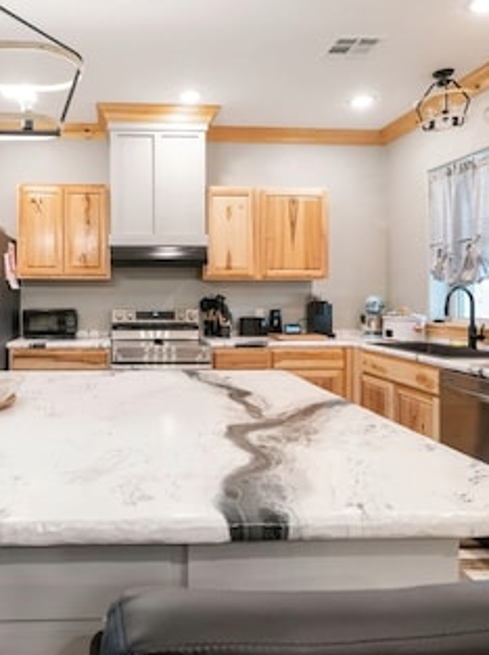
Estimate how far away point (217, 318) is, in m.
4.39
